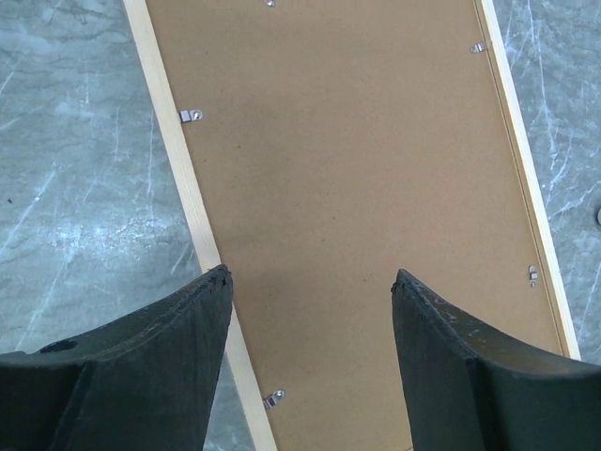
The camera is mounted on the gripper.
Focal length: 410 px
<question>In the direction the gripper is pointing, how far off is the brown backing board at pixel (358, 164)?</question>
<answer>179 mm</answer>
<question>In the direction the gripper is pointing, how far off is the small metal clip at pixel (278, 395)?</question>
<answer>18 mm</answer>
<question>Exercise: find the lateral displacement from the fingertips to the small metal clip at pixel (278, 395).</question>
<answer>33 mm to the left</answer>
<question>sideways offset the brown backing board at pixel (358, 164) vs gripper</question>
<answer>30 mm to the right</answer>
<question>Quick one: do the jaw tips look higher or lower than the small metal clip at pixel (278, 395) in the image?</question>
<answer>higher</answer>
